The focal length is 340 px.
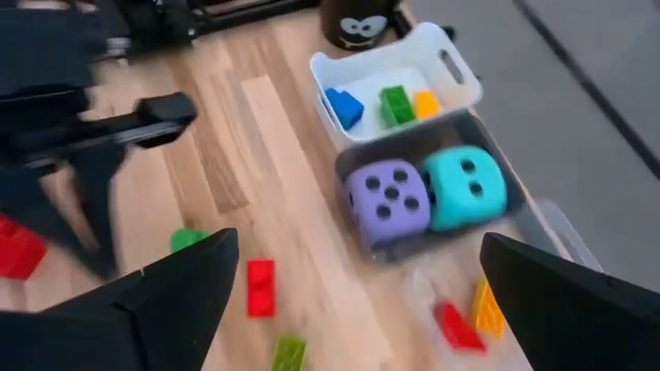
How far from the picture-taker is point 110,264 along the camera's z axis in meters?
0.192

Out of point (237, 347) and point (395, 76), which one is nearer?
point (237, 347)

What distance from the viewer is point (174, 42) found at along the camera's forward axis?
0.493 m

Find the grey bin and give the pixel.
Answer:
[495, 223]

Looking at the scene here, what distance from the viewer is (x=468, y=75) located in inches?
17.30

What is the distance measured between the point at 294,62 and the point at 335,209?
245 mm

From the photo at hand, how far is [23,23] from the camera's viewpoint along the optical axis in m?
0.144

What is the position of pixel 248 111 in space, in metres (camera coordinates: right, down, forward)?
(-0.119, -0.108, 0.479)

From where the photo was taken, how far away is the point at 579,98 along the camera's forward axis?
5.605 ft

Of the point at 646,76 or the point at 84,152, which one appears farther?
the point at 646,76

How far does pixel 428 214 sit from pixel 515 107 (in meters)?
1.578

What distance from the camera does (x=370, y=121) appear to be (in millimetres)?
477

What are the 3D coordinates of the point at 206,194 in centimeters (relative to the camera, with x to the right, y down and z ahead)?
(-16.0, 0.9, 43.0)

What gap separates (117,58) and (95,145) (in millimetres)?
380

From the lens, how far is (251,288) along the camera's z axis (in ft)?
1.204

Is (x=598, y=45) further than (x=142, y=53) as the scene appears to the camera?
Yes

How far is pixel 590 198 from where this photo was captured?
4.920 feet

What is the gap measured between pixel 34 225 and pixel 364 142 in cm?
29.3
